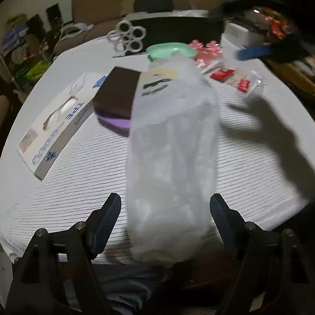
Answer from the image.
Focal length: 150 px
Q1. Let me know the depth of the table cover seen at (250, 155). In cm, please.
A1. 19.2

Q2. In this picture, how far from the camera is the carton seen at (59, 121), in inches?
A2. 9.2

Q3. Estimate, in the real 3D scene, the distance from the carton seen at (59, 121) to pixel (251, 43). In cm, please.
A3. 66.8

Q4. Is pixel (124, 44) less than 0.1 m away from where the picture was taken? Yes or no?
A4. no

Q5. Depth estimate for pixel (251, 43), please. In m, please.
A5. 0.359

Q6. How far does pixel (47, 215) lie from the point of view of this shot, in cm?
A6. 17.1

